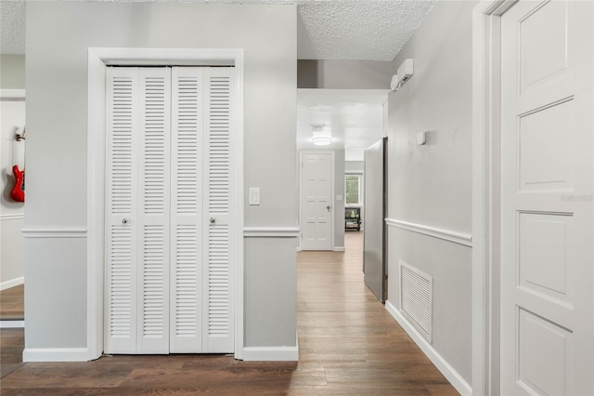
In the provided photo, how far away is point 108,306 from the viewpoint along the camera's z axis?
2209 millimetres

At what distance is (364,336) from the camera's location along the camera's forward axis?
258cm

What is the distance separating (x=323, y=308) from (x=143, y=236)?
1906mm

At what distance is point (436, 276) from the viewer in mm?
2176

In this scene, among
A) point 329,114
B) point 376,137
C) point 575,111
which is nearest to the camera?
point 575,111

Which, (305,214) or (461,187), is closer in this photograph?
(461,187)

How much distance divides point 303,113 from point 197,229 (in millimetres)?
2698

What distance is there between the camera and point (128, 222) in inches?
87.0

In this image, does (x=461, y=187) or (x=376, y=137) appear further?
(x=376, y=137)

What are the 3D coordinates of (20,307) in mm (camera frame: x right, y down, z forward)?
(-2555, 1009, 2902)

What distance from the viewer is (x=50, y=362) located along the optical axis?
7.04 feet

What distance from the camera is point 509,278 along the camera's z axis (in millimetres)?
1547

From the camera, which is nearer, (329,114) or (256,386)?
(256,386)

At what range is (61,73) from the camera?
2.15 metres

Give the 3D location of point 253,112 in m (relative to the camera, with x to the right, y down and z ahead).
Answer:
(-0.30, -0.59, 2.17)

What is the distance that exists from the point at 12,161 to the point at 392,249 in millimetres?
4015

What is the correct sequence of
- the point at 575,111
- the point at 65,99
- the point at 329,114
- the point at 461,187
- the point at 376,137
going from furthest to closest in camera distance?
the point at 376,137
the point at 329,114
the point at 65,99
the point at 461,187
the point at 575,111

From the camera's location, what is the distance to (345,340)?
249 centimetres

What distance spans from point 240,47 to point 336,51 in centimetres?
114

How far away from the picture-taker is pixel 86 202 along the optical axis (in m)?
2.16

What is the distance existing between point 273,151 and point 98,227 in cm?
131

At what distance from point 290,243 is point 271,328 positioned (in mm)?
606

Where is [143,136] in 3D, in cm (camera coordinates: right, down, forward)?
(-108, -44, 221)
